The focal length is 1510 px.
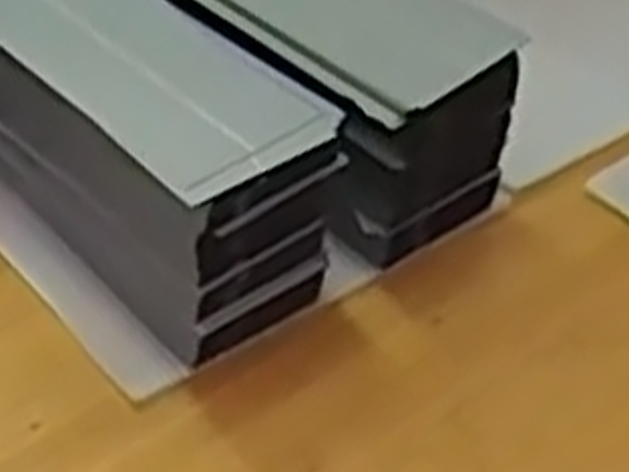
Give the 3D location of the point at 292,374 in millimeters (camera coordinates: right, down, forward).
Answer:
(-7, 44, 480)

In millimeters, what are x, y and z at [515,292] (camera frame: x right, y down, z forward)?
(67, 19, 517)

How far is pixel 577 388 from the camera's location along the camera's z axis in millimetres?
487

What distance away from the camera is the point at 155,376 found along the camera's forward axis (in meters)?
0.469

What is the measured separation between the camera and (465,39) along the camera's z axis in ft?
1.571

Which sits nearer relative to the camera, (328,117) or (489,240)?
(328,117)

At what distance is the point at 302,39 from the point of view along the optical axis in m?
0.484

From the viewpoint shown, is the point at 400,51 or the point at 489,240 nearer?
the point at 400,51

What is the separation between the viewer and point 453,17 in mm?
487

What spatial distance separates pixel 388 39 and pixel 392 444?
0.415 feet

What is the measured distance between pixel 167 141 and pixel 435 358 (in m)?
0.122

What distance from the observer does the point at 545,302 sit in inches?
20.23

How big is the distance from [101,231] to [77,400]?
5.6 centimetres

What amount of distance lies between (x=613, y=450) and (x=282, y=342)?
0.107 m

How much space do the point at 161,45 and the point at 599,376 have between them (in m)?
0.174

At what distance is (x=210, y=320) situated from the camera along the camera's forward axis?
45.9 cm

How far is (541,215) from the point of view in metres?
0.543

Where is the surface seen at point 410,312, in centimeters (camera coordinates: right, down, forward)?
(3.1, 2.5, 50.7)

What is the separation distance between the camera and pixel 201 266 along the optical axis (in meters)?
0.445

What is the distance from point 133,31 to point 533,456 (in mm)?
180
